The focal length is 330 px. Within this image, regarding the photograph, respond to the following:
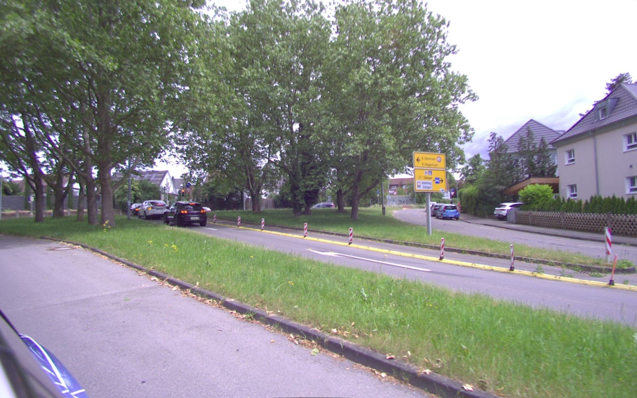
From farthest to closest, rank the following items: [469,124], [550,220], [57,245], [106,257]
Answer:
[469,124] → [550,220] → [57,245] → [106,257]

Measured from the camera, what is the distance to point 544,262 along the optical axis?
1014 centimetres

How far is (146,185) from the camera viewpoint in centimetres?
6181

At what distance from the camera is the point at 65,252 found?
9.79 m

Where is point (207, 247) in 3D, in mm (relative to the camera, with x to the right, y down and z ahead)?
(-3007, 1378, 9429)

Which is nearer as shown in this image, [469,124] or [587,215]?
[587,215]

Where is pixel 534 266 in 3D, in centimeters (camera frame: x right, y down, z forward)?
(642, 193, 963)

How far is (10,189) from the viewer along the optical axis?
63.6 m

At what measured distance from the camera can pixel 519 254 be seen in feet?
35.8

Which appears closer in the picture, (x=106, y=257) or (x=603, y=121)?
(x=106, y=257)

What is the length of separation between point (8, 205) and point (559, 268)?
79950 mm

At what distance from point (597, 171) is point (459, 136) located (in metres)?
10.4

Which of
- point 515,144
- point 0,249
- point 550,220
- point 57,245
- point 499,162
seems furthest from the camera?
point 515,144

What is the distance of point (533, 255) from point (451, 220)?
24730mm

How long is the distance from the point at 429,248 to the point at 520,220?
18.0 meters

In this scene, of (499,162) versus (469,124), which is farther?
(499,162)

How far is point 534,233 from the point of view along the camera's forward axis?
2026cm

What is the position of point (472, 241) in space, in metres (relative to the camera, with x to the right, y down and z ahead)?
(6.35, 1.71, 13.25)

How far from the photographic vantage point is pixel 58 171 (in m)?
30.0

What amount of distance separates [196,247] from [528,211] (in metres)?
25.4

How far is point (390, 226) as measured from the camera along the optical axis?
22.3 metres

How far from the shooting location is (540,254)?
10.7 m

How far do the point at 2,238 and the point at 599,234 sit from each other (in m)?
30.0
